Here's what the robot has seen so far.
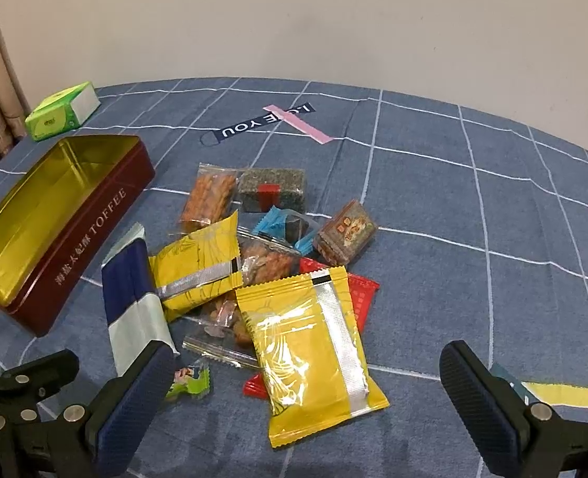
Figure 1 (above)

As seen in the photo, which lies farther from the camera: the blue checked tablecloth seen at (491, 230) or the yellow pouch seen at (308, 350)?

the blue checked tablecloth

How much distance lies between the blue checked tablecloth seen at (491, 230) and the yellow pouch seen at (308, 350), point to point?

0.218 m

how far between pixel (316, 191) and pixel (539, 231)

0.242 m

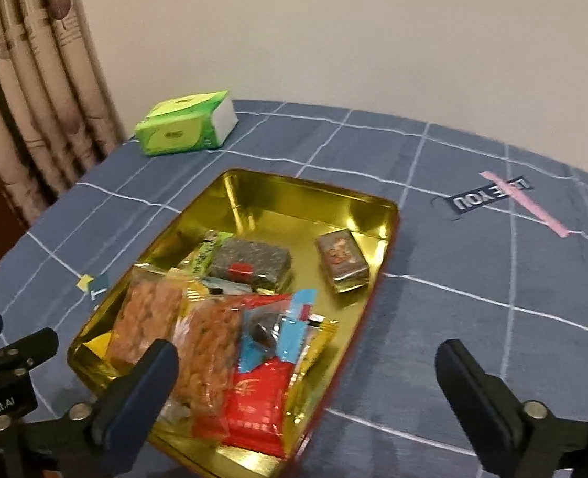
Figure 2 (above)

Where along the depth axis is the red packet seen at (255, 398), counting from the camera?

0.169 m

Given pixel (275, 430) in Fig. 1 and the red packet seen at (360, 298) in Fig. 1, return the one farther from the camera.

the red packet seen at (360, 298) in Fig. 1

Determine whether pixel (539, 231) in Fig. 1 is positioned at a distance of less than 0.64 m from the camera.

yes

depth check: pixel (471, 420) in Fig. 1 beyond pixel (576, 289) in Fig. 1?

no

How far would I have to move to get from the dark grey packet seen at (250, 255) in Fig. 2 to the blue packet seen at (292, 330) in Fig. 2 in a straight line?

0.105 m

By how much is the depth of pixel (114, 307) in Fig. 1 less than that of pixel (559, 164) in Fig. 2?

0.131 m

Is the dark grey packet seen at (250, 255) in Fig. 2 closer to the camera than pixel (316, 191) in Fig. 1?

yes

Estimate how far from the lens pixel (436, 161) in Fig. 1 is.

0.342 m

